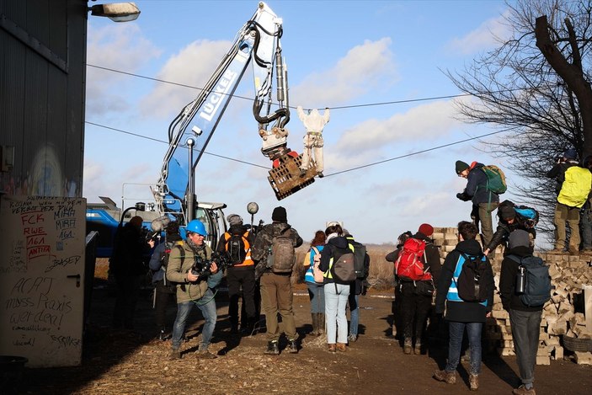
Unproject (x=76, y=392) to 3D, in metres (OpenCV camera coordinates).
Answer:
(-2.40, 2.14, 8.30)

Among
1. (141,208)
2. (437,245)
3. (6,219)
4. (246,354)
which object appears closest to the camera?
(6,219)

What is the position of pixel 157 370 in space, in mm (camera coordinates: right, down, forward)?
(-1783, 2228, 9789)

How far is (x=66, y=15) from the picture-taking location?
41.7 feet

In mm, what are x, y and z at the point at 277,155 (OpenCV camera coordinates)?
(-423, -961, 17312)

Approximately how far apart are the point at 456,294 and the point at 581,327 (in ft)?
12.0

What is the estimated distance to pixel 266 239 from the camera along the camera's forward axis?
12.0 metres

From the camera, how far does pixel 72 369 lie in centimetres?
977

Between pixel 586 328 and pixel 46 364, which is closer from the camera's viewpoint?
pixel 46 364

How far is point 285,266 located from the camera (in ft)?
37.7

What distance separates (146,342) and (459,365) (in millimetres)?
4905

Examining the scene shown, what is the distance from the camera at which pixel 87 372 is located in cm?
952

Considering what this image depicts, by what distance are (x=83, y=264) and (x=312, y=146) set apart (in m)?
7.92

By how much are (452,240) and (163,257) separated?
16.6 feet

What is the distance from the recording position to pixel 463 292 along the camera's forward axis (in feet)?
30.7

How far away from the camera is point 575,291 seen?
12938 millimetres

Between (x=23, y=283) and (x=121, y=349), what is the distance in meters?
2.45

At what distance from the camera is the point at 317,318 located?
13523mm

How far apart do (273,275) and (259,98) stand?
31.6 feet

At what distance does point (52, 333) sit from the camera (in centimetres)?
942

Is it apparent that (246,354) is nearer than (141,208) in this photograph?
Yes

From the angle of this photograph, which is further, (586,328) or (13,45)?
(586,328)

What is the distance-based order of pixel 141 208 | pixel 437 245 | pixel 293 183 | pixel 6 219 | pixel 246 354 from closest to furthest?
1. pixel 6 219
2. pixel 246 354
3. pixel 437 245
4. pixel 293 183
5. pixel 141 208
